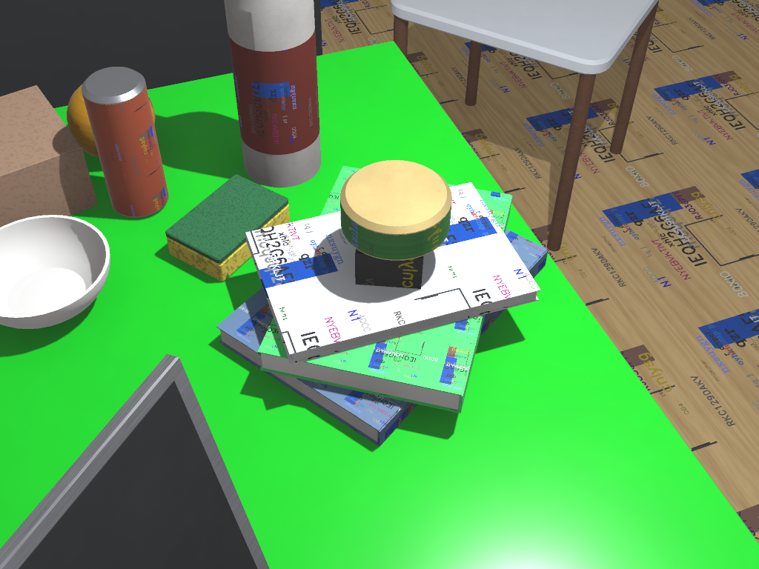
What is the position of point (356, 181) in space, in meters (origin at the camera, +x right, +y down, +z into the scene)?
(-0.017, -0.079, 0.704)

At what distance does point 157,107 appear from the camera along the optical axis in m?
0.978

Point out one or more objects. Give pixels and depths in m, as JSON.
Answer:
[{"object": "can", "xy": [395, 210], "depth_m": 0.681}]

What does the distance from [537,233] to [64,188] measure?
1.298 metres

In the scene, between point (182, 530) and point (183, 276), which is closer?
point (182, 530)

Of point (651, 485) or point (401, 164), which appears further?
point (401, 164)

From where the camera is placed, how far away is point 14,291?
78.4 cm

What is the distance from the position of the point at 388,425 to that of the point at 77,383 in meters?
0.249

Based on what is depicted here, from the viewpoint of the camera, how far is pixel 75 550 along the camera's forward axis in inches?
16.65

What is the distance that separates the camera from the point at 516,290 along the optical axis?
72.1 cm

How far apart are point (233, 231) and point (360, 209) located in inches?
6.53

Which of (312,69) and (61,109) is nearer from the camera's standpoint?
(312,69)

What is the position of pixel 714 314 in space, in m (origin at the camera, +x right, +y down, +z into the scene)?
(0.659, 0.059, 1.813)

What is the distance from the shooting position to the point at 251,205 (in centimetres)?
82.7

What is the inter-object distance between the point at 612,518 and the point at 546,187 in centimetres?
150.0

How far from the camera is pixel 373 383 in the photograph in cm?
68.6

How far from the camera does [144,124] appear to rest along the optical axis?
0.792 meters

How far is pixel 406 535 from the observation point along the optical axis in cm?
63.4
